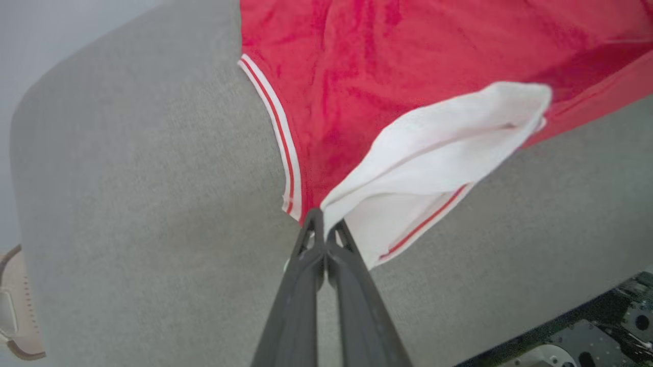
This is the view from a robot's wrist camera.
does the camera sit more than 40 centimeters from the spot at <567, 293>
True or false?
False

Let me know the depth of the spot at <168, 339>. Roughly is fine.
Around 23 centimeters.

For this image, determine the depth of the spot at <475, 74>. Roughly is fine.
23 centimeters from the camera.

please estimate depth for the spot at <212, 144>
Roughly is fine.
Maybe 25 centimeters.

